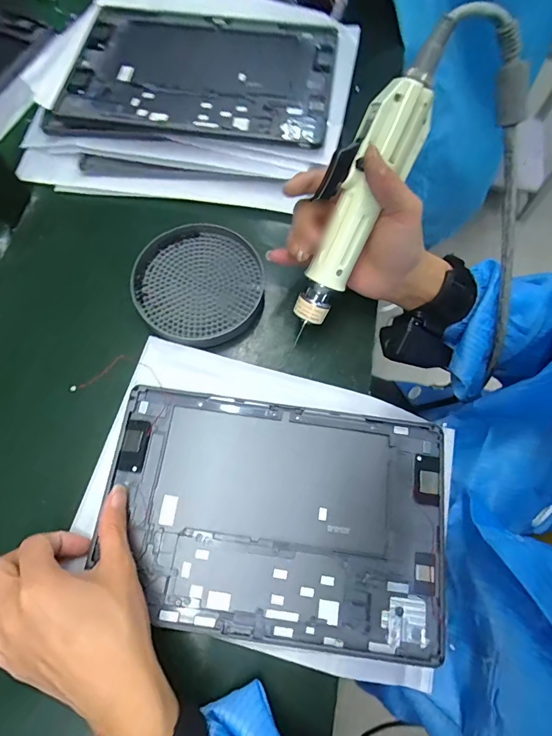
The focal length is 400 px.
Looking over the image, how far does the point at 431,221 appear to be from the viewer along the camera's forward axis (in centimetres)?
74.4

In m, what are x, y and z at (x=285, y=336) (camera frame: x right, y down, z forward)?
(0.009, -0.028, 0.356)

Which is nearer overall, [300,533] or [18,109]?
[300,533]

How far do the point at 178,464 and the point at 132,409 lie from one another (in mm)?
58

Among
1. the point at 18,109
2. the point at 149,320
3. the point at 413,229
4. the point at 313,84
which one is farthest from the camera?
the point at 18,109

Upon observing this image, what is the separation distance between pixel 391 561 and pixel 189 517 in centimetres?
15.4

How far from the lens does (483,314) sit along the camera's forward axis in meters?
0.333

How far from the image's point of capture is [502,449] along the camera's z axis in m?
0.345

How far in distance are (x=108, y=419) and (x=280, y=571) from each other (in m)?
0.180

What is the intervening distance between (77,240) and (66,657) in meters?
0.335

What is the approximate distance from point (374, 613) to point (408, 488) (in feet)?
0.300

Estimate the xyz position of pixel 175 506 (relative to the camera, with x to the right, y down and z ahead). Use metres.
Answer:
(-0.077, 0.106, 0.305)

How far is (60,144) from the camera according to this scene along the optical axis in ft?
1.297

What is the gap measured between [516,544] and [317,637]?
0.481 feet

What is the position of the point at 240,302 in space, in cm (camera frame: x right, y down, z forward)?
(-3.1, -5.8, 35.5)

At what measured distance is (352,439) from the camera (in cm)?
32.4

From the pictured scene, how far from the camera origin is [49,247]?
377mm

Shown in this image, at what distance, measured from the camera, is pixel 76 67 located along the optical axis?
0.394 metres

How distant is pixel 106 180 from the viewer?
397 millimetres

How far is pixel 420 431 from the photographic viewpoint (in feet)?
1.068

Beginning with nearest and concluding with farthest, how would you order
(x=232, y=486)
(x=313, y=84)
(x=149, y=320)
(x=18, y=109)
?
(x=232, y=486) < (x=149, y=320) < (x=313, y=84) < (x=18, y=109)

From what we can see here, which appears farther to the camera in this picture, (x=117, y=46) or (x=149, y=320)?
(x=117, y=46)

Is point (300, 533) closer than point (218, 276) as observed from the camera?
Yes
